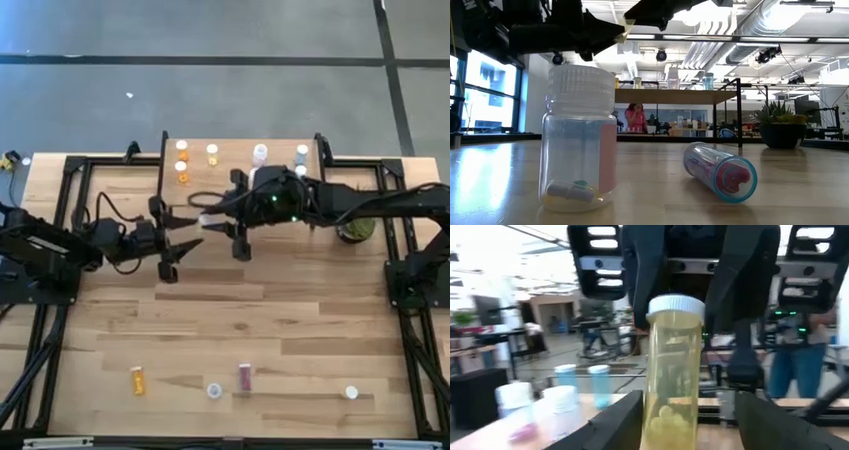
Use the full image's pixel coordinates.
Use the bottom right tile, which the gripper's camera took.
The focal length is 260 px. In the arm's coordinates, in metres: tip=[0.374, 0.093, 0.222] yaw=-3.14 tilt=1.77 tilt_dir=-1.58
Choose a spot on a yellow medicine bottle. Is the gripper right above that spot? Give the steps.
Yellow medicine bottle: pixel (670, 386)
Spot straight below the gripper: (695, 403)
Gap right in the picture ~ -0.010 m
Gap up in the picture ~ -0.006 m, after correcting for the viewing angle (in raw pixels, the point is above the landing spot)
Picture right, in the arm's axes = (cos(yaw), sin(yaw)) = (cos(-3.14), sin(-3.14)) = (-1.000, -0.002)
Picture up, in the arm's axes = (-sin(yaw), cos(yaw)) = (0.002, -1.000)
Move = gap right * picture right + gap up * picture up = -0.010 * (-1.000, -0.002) + (-0.006) * (0.002, -1.000) = (0.010, 0.006) m
Target = tip + move = (0.374, 0.093) + (0.010, 0.006) = (0.384, 0.099) m
Length of the move = sqrt(0.010**2 + 0.006**2) = 0.012 m
Lined up (within 0.02 m)? 0.012 < 0.02, so yes
